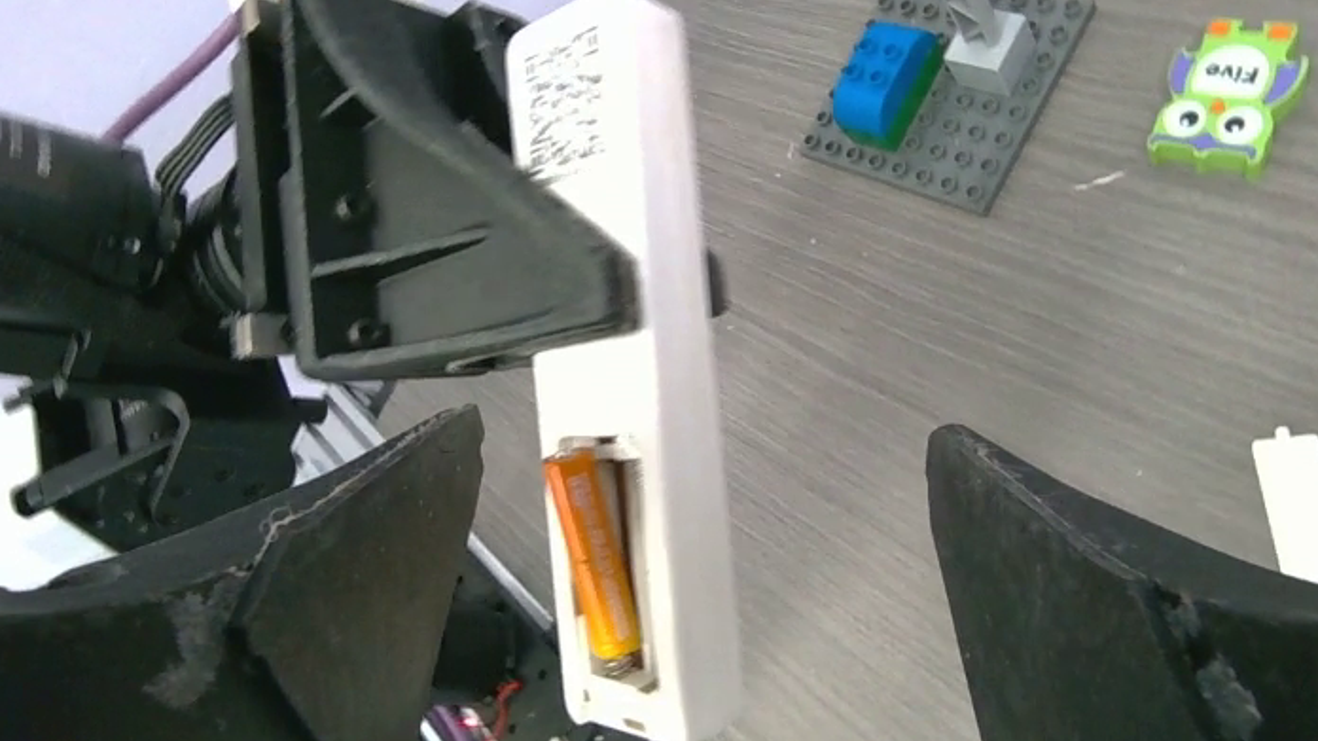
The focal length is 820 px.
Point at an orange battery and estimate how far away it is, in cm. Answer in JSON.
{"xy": [580, 478], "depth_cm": 16.5}
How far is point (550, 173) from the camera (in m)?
0.169
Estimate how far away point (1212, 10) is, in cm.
40.3
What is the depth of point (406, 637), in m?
0.116
